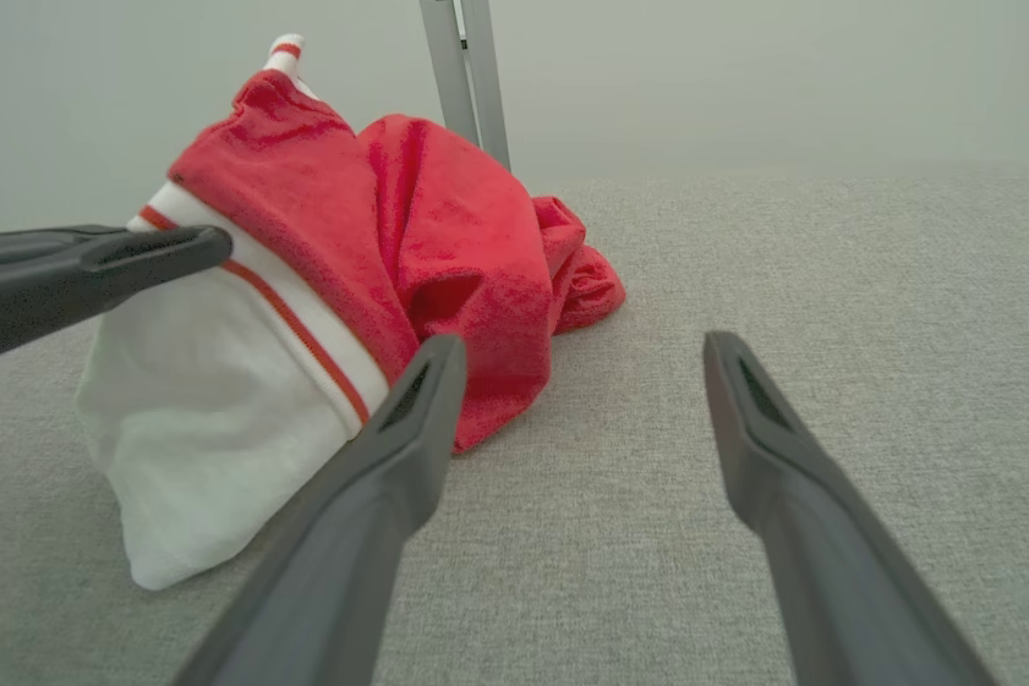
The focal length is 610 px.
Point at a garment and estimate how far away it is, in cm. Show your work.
Pixel: (400, 247)
Edges: (127, 550), (472, 145)
Apparent span = sqrt((472 - 127)^2 + (550 - 145)^2) = 532 px
Physical span ≈ 18.9 cm
Depth = focal length * physical span / apparent span = 610 * 18.9 / 532 = 21.7 cm
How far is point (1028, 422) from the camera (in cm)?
23.0
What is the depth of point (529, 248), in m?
0.215
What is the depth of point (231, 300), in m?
0.183
